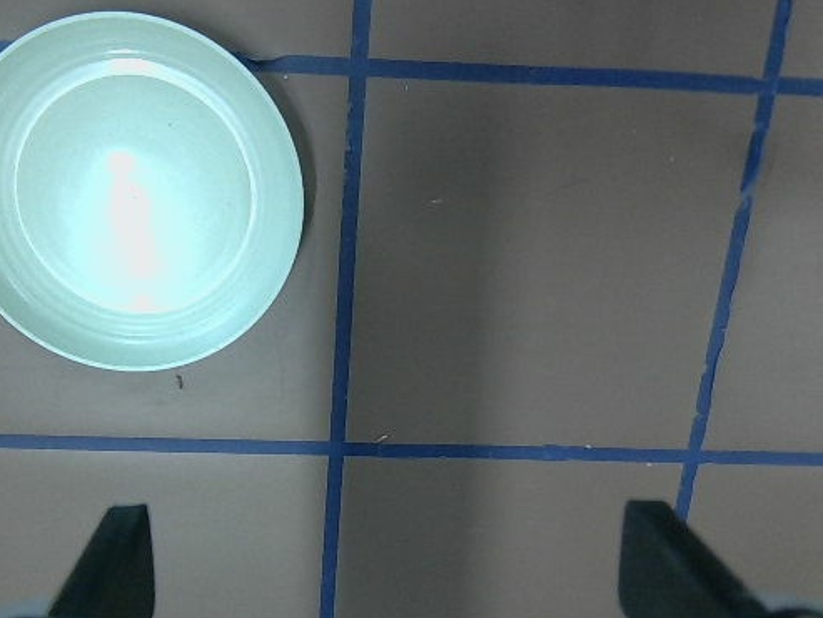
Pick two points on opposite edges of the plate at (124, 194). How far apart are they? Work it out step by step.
Real size ≈ 19.6 cm
Edges: (124, 12), (124, 369)
Apparent size = 369 - 12 = 357 px
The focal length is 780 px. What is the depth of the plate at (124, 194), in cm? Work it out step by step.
Distance = focal length × real size / apparent size = 780 × 19.6 / 357 = 42.8 cm
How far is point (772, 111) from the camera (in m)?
0.453
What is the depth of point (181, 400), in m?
0.493
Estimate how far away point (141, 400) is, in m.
0.492
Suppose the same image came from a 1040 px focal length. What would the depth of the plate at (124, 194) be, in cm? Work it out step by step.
Distance = focal length × real size / apparent size = 1040 × 19.6 / 357 = 57.1 cm
